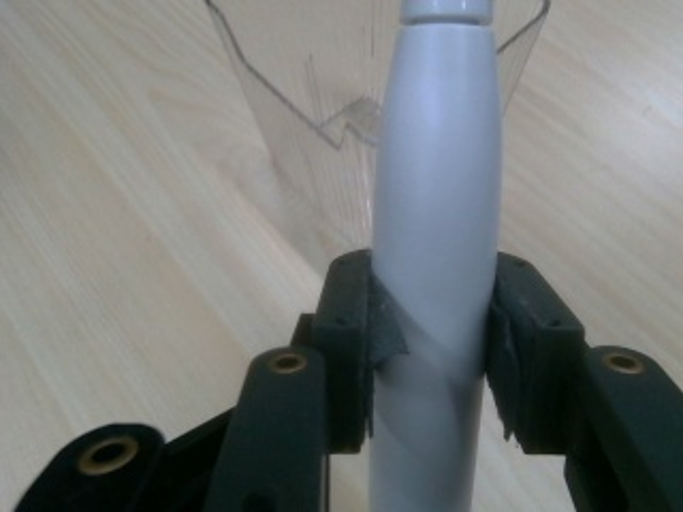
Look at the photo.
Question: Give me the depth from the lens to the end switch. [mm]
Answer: end switch not found

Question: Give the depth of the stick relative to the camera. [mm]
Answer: 82 millimetres

